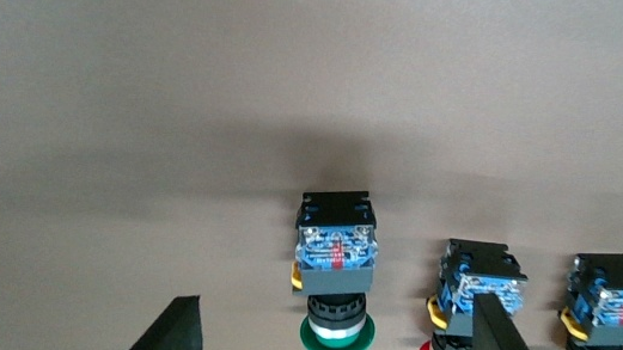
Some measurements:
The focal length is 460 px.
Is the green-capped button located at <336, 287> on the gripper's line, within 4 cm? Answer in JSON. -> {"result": true}
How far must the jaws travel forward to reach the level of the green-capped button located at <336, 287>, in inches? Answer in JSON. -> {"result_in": 1.8}
